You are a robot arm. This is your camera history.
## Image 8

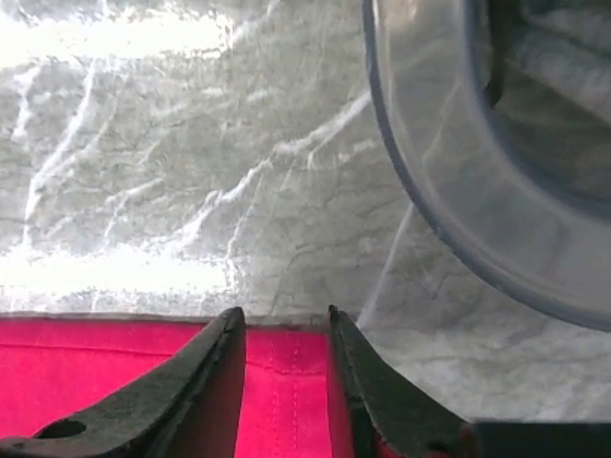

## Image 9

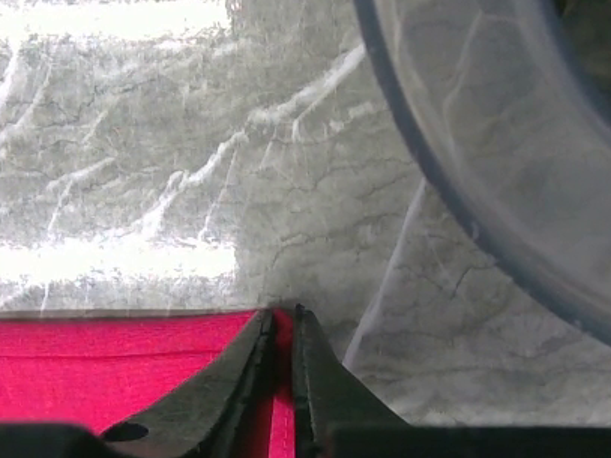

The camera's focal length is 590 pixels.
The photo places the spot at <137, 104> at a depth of 13.7 cm.
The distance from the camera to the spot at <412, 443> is 3.3 cm.
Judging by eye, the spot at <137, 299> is 15.1 cm from the camera.
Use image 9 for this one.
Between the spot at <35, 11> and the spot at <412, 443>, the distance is 13.4 cm.
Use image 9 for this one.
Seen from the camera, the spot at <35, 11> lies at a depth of 13.2 cm.
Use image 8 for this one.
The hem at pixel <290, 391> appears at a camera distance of 18.6 cm.
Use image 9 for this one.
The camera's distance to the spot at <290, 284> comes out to 14.7 cm.
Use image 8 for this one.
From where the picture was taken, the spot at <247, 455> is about 19.4 cm away.
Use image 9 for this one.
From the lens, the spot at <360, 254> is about 14.4 cm away.
